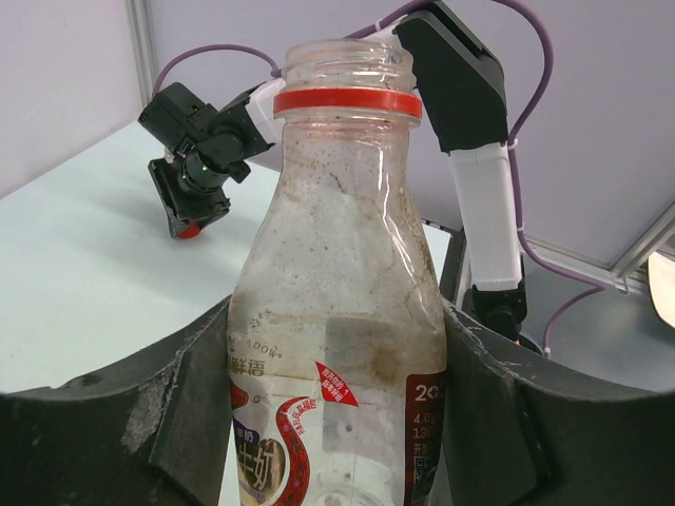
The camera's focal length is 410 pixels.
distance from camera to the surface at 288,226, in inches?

around 4 inches

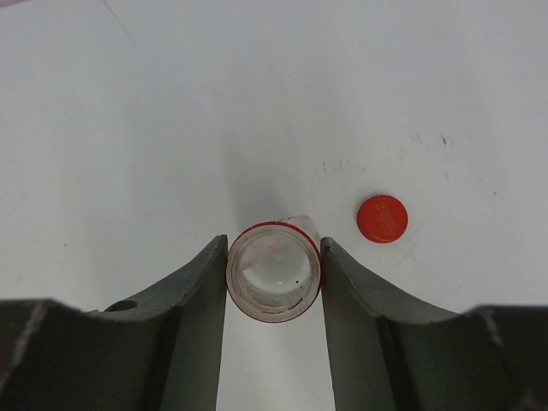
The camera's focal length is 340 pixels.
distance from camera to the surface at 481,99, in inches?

around 11 inches

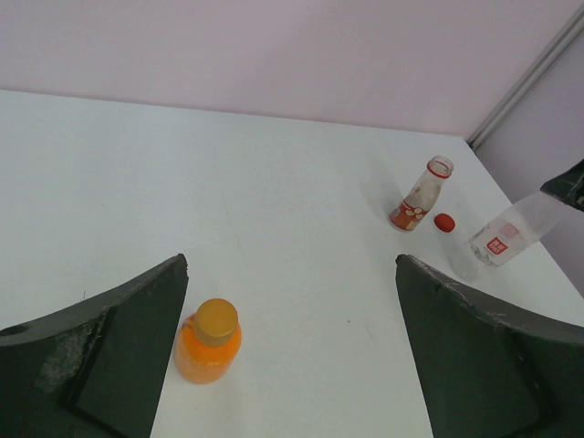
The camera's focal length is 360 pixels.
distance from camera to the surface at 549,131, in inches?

around 32 inches

